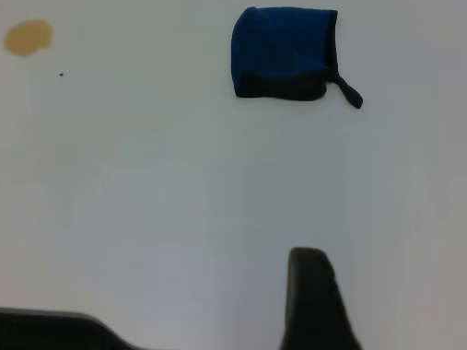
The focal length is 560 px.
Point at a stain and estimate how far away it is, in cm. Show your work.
Position in the image: (29, 37)
Endpoints: (5, 47), (52, 27)
Size in the image = sqrt((52 - 5)**2 + (47 - 27)**2) = 51 px
Physical size ~ 5.6 cm
Depth = focal length * physical size / size in the image = 560 * 5.6 / 51 = 61.5 cm
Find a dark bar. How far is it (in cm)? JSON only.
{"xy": [1, 327], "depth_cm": 46.2}
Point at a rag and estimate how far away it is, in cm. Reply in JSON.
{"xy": [285, 52], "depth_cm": 60.9}
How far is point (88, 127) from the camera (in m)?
0.565
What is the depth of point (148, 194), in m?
0.527
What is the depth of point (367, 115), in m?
0.574
